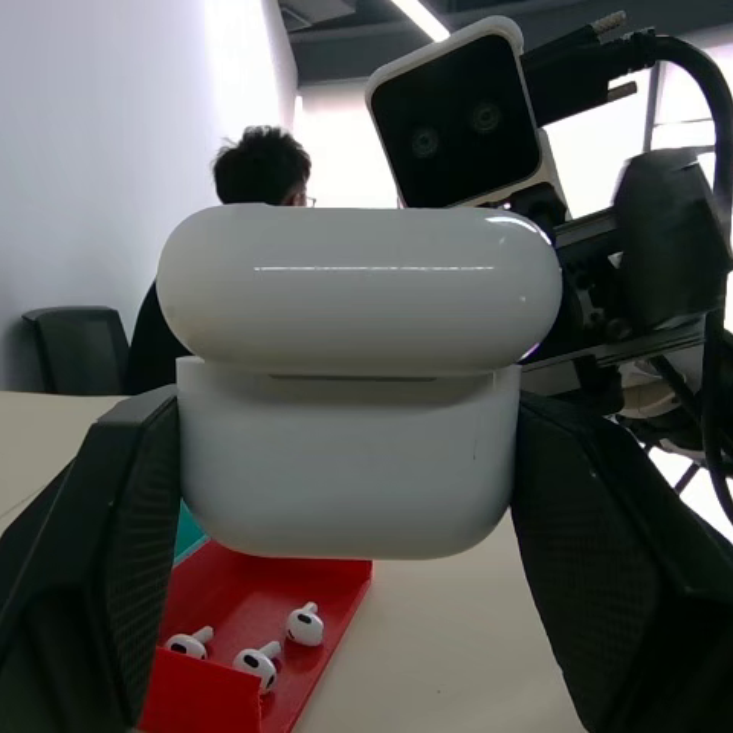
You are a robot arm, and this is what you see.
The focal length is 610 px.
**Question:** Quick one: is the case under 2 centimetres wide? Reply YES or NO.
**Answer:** NO

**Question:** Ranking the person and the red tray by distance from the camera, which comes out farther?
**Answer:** the person

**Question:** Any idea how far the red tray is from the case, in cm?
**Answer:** about 28.0 centimetres

